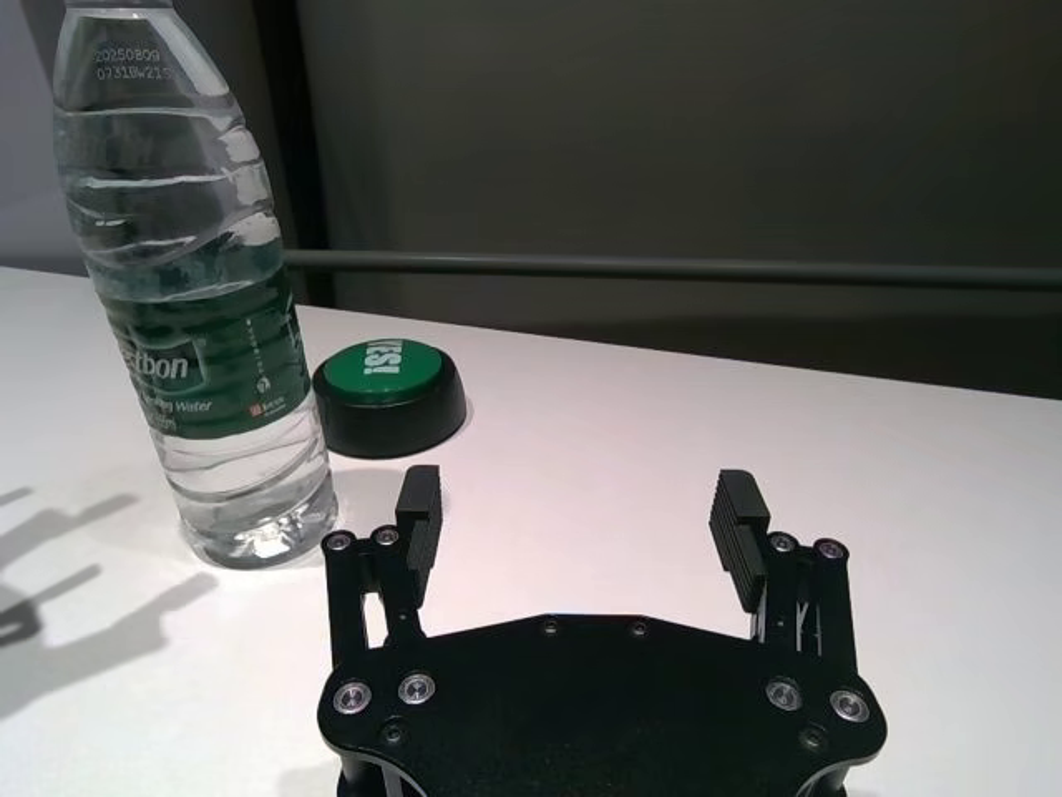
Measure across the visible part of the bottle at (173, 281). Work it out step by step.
Actual size ≈ 5.6 cm
Edges: (102, 299), (280, 254)
Size in the image = √((280 - 102)² + (299 - 254)²) = 184 px
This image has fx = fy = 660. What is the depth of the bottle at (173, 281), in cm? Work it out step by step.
Distance = focal length × actual size / size in the image = 660 × 5.6 / 184 = 20.1 cm
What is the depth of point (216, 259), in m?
0.20
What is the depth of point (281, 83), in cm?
83.6
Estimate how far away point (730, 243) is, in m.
0.85
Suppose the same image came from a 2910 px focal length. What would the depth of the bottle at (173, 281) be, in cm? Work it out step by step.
Distance = focal length × actual size / size in the image = 2910 × 5.6 / 184 = 88.6 cm
